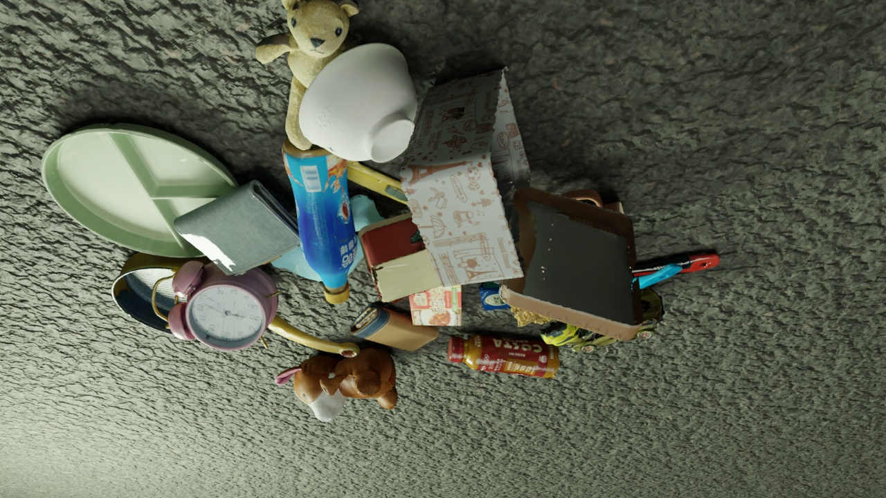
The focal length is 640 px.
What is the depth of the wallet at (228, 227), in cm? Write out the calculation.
Edges: (199, 251), (285, 209)
Real span ~ 11.3 cm
Span in the image = sqrt((285 - 199)**2 + (251 - 209)**2) = 96 px
Distance = focal length * real span / span in the image = 640 * 11.3 / 96 = 75.3 cm
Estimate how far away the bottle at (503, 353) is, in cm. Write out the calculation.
Edges: (447, 348), (559, 361)
Real span ~ 18.1 cm
Span in the image = sqrt((559 - 447)**2 + (361 - 348)**2) = 113 px
Distance = focal length * real span / span in the image = 640 * 18.1 / 113 = 102.5 cm
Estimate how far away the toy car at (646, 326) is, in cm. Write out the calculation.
Edges: (574, 350), (661, 296)
Real span ~ 14.7 cm
Span in the image = sqrt((661 - 574)**2 + (350 - 296)**2) = 102 px
Distance = focal length * real span / span in the image = 640 * 14.7 / 102 = 92.2 cm
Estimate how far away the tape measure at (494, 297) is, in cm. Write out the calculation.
Edges: (482, 306), (509, 306)
Real span ~ 3.9 cm
Span in the image = 509 - 482 = 27 px
Distance = focal length * real span / span in the image = 640 * 3.9 / 27 = 92.4 cm
